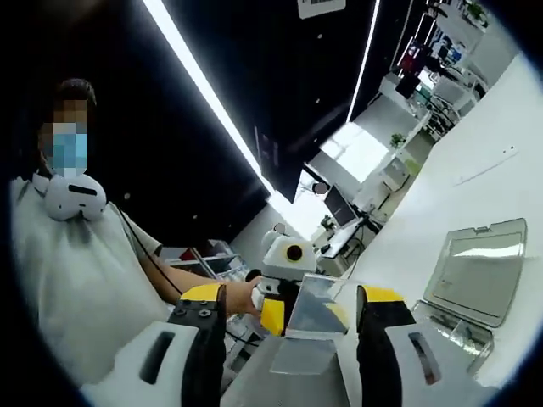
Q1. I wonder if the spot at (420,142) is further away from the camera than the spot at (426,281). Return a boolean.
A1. true

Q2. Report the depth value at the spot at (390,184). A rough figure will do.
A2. The spot at (390,184) sits about 4.1 metres away.

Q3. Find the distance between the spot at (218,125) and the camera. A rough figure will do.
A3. I'd say 2.2 metres.

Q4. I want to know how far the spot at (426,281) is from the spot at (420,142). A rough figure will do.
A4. I'd say 4.3 metres.

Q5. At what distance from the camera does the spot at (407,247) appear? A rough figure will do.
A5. Somewhere near 0.4 metres.

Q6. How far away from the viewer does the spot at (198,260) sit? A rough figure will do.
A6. Looks like 2.1 metres.

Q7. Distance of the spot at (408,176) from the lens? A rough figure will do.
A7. I'd say 3.8 metres.

